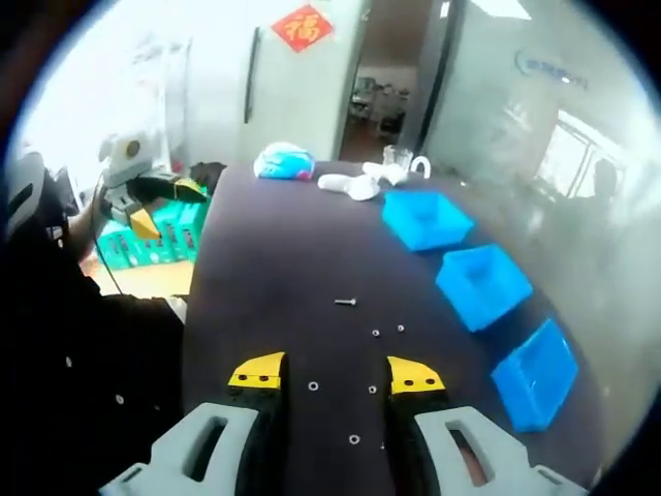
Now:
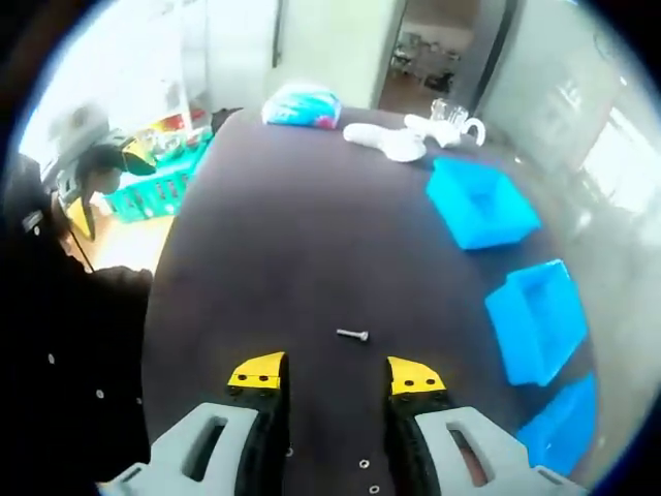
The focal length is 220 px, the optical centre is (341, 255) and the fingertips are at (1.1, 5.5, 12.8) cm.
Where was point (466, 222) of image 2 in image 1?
[412, 232]
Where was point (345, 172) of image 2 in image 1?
[323, 210]
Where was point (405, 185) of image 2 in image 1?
[366, 216]
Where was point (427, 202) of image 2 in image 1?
[383, 224]
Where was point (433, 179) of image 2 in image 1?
[386, 207]
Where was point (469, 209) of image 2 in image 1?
[414, 223]
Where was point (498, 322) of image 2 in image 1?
[448, 292]
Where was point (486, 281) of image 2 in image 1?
[434, 269]
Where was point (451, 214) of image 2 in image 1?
[401, 229]
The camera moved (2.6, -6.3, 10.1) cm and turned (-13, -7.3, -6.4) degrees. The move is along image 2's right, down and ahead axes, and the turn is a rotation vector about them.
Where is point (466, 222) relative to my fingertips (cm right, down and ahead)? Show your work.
In image 1: (412, 232)
Lens distortion: too large to triangulate
Depth by eye ≈ 22.9 cm
Right of the camera ≈ 14.8 cm
Down from the camera ≈ -3.9 cm
Offset = (right, down, depth) − fingertips = (14.8, -3.9, 22.9) − (1.1, 5.5, 12.8) = (13.7, -9.4, 10.1) cm
Between the fingers? no
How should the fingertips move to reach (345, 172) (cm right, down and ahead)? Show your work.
In image 1: (323, 210)
Lens distortion: too large to triangulate
Depth by eye ≈ 28.4 cm
Right of the camera ≈ 0.5 cm
Down from the camera ≈ -11.3 cm
Offset = (right, down, depth) − fingertips = (0.5, -11.3, 28.4) − (1.1, 5.5, 12.8) = (-0.6, -16.8, 15.6) cm
Between the fingers? no
